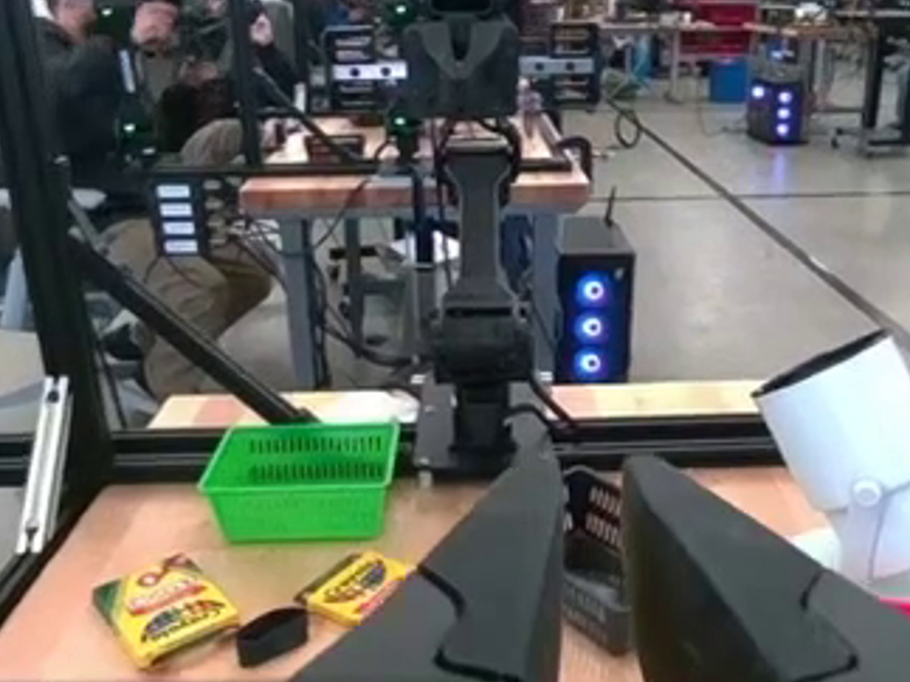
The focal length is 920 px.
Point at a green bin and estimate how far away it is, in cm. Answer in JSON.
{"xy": [314, 508], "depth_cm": 73.5}
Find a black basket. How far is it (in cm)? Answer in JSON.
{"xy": [595, 610], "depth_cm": 61.1}
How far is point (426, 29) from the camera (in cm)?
58.3
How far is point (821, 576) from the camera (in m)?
0.074
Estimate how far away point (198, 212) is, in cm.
214.3
